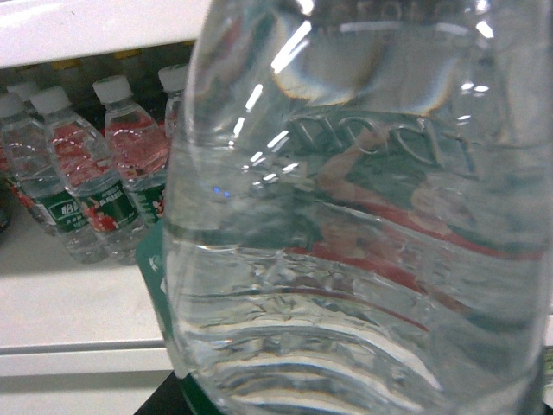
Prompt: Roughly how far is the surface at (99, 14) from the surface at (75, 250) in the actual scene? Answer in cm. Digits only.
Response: 37.3

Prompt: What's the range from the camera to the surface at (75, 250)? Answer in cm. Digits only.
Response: 45.7

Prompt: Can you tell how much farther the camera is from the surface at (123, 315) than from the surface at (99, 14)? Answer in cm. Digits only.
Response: 22.3

